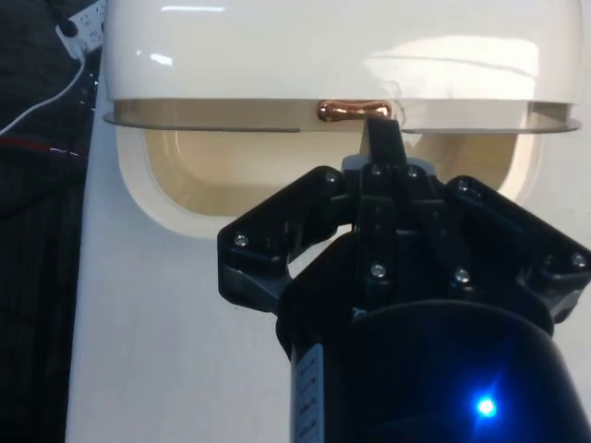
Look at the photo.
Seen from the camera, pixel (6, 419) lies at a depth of 1474 mm.
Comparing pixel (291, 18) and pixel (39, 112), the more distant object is pixel (39, 112).
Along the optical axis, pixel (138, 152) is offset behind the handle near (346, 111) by 129 mm.
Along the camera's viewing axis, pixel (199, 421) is 684 mm out.
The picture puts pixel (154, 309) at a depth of 645 mm.
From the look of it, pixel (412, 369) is 110 mm from the camera.
